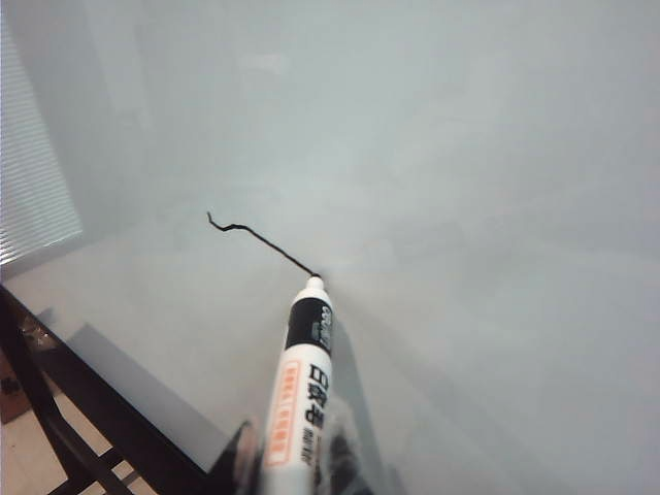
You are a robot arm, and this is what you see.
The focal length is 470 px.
Operator: What depth would a depth sensor at the camera report for the point at x=155, y=417? Answer in a sentence.
Robot: That's 437mm.
Operator: Distance of the point at x=327, y=253 relative to the point at x=343, y=207? Tell me briefly.
Robot: approx 23mm
Operator: Estimate depth: the point at x=413, y=473. Answer in a sentence.
Robot: I'd estimate 199mm.
Operator: distance camera the point at x=123, y=426
Answer in a sentence.
Robot: It's about 473mm away.
Operator: What depth would a depth sensor at the camera report for the point at x=343, y=207? Answer in a sentence.
Robot: The camera is 161mm from the point at x=343, y=207.
Operator: From where the camera sits, does the point at x=455, y=335 lie nearer than the point at x=327, y=253?
Robot: yes
